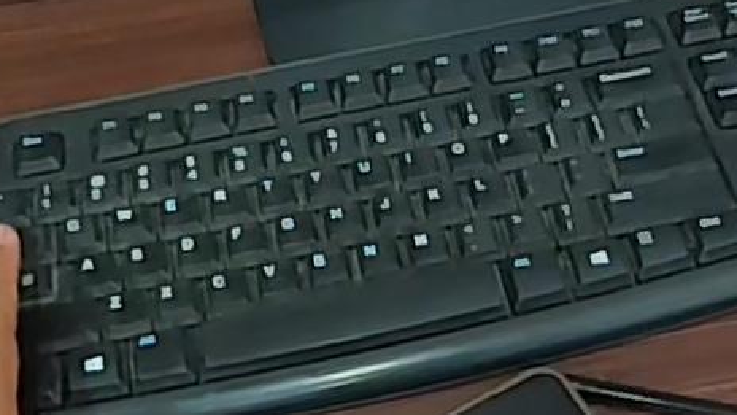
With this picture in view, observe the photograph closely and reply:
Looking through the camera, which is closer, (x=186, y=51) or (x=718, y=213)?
(x=718, y=213)

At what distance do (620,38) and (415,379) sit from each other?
0.566 feet

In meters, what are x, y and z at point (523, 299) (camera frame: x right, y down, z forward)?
(0.057, 0.033, 0.386)

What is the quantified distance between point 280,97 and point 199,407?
13.5 cm

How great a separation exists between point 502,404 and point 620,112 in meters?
0.14

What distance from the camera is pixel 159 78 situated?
475 mm

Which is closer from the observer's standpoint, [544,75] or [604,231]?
[604,231]

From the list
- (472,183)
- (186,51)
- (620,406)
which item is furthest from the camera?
(186,51)

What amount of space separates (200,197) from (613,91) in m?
0.17

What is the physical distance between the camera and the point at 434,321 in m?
0.39

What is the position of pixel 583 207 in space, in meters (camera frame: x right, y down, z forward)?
(0.082, 0.000, 0.402)

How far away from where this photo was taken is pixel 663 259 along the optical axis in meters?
0.39

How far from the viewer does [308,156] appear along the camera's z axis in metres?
0.43

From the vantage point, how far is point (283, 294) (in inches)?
15.51

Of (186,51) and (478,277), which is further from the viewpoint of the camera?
(186,51)

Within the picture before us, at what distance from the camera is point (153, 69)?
484mm

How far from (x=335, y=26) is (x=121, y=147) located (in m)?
0.11

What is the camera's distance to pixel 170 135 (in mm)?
438

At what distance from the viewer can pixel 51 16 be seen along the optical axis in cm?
52.6

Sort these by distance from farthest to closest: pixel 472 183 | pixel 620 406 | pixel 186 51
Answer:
pixel 186 51 > pixel 472 183 > pixel 620 406

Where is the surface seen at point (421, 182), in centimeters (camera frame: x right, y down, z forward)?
(2.1, -1.0, 41.6)

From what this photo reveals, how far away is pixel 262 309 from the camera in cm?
39.1

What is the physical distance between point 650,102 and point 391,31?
117 millimetres
